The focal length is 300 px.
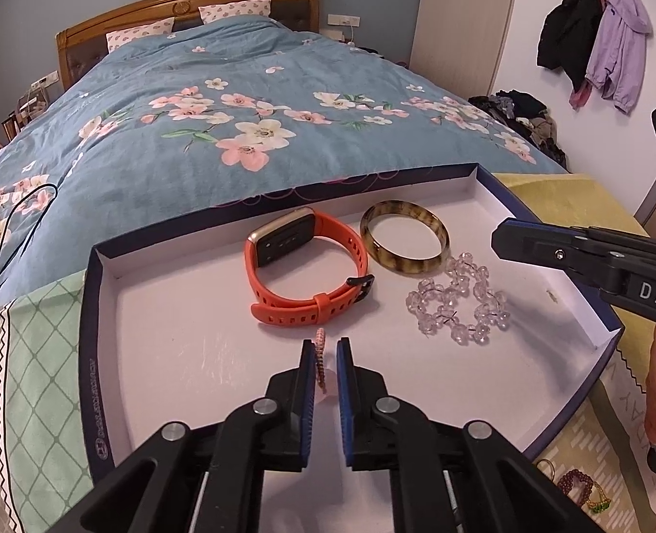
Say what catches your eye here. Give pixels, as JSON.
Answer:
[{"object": "lilac jacket", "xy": [617, 41]}]

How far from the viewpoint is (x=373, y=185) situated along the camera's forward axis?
202 millimetres

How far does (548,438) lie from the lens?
0.110 meters

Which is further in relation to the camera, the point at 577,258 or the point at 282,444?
the point at 577,258

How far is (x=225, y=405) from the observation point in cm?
12.1

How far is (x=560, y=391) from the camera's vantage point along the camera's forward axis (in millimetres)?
131

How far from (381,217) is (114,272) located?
7.27 inches

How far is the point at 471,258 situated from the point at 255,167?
279 millimetres

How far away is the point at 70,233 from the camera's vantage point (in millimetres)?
254

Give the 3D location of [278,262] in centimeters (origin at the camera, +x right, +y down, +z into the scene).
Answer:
(-2.9, -0.3, 17.7)

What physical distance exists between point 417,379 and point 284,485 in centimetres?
8.1

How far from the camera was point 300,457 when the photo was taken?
64mm

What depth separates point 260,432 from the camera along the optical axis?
6.8cm

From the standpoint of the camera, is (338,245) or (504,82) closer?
(338,245)

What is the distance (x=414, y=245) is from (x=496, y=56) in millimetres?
2017

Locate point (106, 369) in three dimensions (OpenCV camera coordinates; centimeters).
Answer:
(-10.9, 5.1, 11.1)

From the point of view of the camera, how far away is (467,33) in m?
1.429

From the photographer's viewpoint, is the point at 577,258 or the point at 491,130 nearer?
the point at 577,258
